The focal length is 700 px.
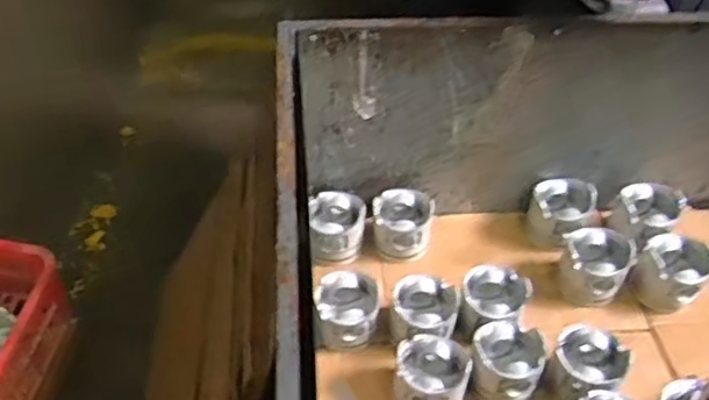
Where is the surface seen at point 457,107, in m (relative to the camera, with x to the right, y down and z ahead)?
(0.149, -0.135, 1.034)

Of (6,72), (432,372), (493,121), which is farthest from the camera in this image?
(6,72)

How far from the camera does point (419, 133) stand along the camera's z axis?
107.6 cm

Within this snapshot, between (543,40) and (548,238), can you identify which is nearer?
(543,40)

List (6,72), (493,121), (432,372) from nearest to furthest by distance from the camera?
(432,372)
(493,121)
(6,72)

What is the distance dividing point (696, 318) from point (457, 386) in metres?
0.394

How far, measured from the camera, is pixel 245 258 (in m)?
0.855

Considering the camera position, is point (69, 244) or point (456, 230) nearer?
point (456, 230)

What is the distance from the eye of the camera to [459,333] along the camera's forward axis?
1008mm

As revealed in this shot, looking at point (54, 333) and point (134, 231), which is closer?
point (54, 333)

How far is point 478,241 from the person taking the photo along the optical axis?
3.700 ft

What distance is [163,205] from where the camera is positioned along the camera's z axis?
58.99 inches

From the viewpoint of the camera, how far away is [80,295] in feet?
4.499

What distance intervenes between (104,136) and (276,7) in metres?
1.055

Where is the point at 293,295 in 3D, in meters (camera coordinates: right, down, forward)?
(-0.055, 0.086, 0.628)

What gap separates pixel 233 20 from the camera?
2.430 meters

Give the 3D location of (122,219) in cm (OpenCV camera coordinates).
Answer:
(-50.9, 4.2, 150.3)

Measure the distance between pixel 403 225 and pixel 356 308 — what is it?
0.498 ft

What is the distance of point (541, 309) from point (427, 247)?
194mm

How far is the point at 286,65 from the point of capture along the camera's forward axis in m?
0.865

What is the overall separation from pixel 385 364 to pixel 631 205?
0.453m

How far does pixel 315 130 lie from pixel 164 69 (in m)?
1.127

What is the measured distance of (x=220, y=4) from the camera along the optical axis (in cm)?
245.9
